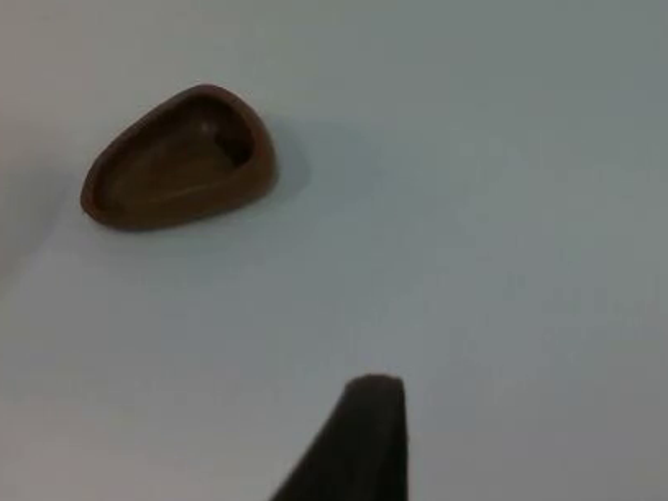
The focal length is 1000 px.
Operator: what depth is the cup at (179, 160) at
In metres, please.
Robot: roughly 0.51 metres
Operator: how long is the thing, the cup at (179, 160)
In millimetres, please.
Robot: roughly 95 millimetres
